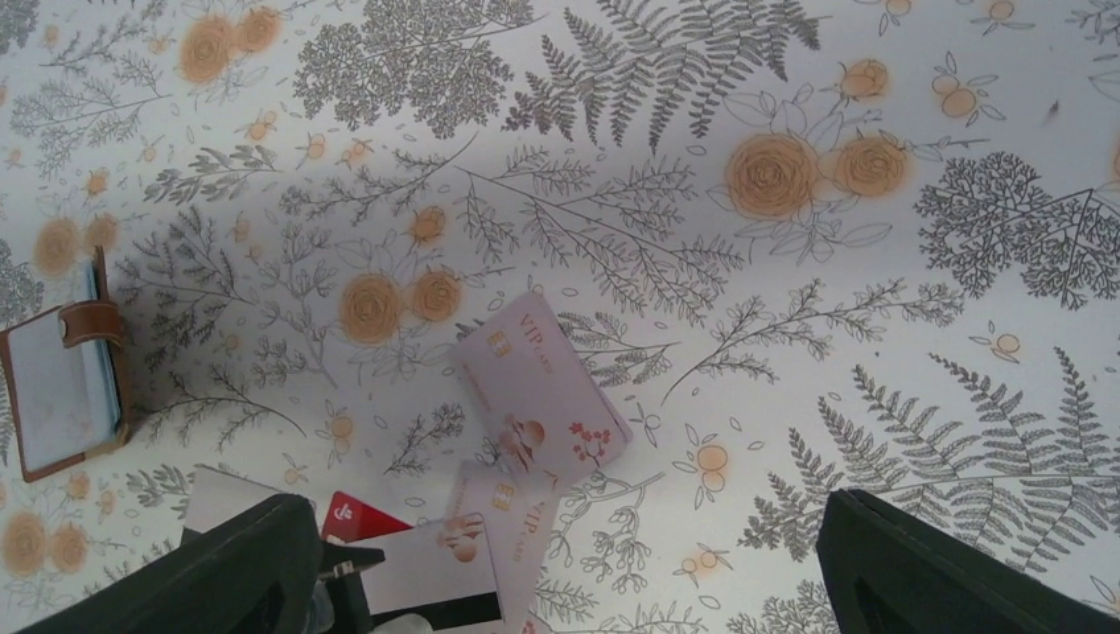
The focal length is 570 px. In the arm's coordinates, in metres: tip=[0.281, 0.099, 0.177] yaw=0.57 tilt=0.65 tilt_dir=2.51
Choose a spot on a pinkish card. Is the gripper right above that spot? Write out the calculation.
Pinkish card: at (558, 428)
Going straight down, the gripper lands at: (678, 453)
Offset right in the picture ≈ -0.055 m
Offset up in the picture ≈ 0.010 m
Picture right, in the arm's axes = (cos(yaw), sin(yaw)) = (cos(0.57), sin(0.57)) = (0.842, 0.540)
Picture up, in the arm's axes = (-sin(yaw), cos(yaw)) = (-0.540, 0.842)
Move = offset right × picture right + offset up × picture up = -0.055 × (0.842, 0.540) + 0.010 × (-0.540, 0.842) = (-0.052, -0.021) m
New position = tip + move = (0.281, 0.099) + (-0.052, -0.021) = (0.229, 0.078) m
Length of the move = √((-0.052)² + (-0.021)²) = 0.056 m
Lined up (within 0.02 m)? 0.056 ≥ 0.02, so no
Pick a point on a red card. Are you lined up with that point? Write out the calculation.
Red card: at (355, 522)
Going straight down, the gripper lands at: (678, 453)
Offset right in the picture ≈ -0.168 m
Offset up in the picture ≈ -0.040 m
Picture right, in the arm's axes = (cos(yaw), sin(yaw)) = (cos(0.57), sin(0.57)) = (0.842, 0.540)
Picture up, in the arm's axes = (-sin(yaw), cos(yaw)) = (-0.540, 0.842)
Move = offset right × picture right + offset up × picture up = -0.168 × (0.842, 0.540) + (-0.040) × (-0.540, 0.842) = (-0.120, -0.124) m
New position = tip + move = (0.281, 0.099) + (-0.120, -0.124) = (0.161, -0.025) m
Length of the move = √((-0.120)² + (-0.124)²) = 0.173 m
Lined up (within 0.02 m)? 0.173 ≥ 0.02, so no
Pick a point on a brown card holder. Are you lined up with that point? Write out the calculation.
Brown card holder: at (87, 317)
Going straight down, the gripper lands at: (678, 453)
Offset right in the picture ≈ -0.291 m
Offset up in the picture ≈ 0.065 m
Picture right, in the arm's axes = (cos(yaw), sin(yaw)) = (cos(0.57), sin(0.57)) = (0.842, 0.540)
Picture up, in the arm's axes = (-sin(yaw), cos(yaw)) = (-0.540, 0.842)
Move = offset right × picture right + offset up × picture up = -0.291 × (0.842, 0.540) + 0.065 × (-0.540, 0.842) = (-0.280, -0.102) m
New position = tip + move = (0.281, 0.099) + (-0.280, -0.102) = (0.001, -0.003) m
Length of the move = √((-0.280)² + (-0.102)²) = 0.298 m
Lined up (within 0.02 m)? 0.298 ≥ 0.02, so no
